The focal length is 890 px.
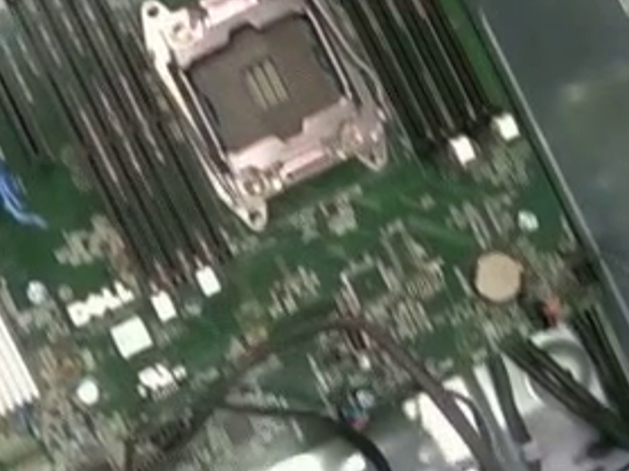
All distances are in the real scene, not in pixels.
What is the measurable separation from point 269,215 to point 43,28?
0.12m

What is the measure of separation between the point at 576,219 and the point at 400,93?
9.1cm

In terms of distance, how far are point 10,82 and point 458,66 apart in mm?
186

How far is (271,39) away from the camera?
1.205 ft

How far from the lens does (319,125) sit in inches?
14.44

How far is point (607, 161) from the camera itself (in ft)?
1.10

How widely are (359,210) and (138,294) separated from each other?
0.10 m

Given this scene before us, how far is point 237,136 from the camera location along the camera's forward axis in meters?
0.36

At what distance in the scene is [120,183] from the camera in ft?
1.17

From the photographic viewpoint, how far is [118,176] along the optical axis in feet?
1.17

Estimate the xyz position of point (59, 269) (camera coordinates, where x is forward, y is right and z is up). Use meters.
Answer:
(0.353, -0.104, -0.014)

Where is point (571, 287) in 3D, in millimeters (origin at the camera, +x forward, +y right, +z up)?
(384, 107, -22)

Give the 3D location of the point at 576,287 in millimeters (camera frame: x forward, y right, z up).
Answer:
(385, 109, -22)

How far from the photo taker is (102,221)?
1.169 ft

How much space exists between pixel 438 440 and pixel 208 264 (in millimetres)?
122

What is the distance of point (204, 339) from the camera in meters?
0.36

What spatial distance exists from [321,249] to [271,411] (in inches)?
2.73

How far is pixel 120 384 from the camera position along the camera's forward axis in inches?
13.99
